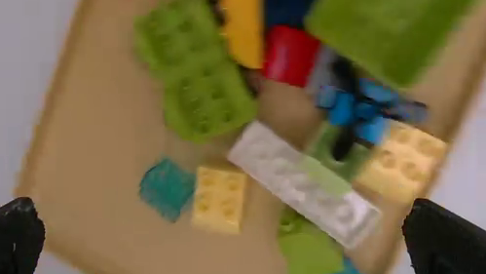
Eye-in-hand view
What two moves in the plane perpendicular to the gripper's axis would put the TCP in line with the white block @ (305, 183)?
2.1 inches right, then 3.7 inches down
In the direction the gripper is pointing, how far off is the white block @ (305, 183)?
4.7 inches
